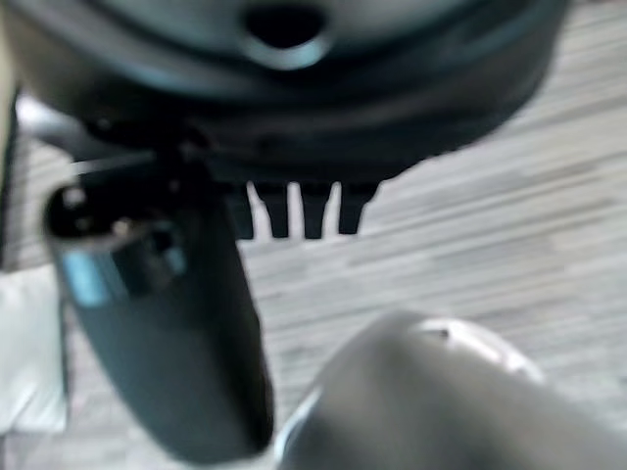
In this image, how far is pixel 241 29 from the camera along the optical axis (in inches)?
1.74

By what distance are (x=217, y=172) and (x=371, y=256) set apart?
2.068ft

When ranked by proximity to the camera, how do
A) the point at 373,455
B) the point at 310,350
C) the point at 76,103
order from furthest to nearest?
the point at 310,350, the point at 373,455, the point at 76,103

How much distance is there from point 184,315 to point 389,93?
0.063m

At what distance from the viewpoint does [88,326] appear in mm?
65

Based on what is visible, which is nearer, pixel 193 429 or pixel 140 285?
pixel 140 285

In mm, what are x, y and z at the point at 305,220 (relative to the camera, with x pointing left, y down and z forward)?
(3, -10, 126)

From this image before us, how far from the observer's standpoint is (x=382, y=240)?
2.248 feet

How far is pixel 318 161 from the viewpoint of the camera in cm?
6.8

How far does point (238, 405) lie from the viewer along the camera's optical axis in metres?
0.086

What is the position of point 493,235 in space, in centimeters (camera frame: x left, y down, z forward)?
(-37.5, -2.0, 61.6)

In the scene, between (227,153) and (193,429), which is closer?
(227,153)

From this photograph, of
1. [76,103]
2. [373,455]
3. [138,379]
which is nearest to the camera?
[76,103]

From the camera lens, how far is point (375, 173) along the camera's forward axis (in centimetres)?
7.5

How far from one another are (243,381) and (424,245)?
0.629 metres

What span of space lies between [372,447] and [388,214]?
57.2 centimetres

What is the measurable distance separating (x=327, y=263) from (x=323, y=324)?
141 mm

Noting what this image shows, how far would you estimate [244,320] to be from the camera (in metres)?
0.084

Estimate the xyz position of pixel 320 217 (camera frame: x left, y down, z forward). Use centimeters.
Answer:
(-0.3, -1.1, 12.2)

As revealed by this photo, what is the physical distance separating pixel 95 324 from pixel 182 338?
0.71 inches

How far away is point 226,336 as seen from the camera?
79mm

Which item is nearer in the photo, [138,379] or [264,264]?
[138,379]

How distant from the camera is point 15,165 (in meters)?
0.935
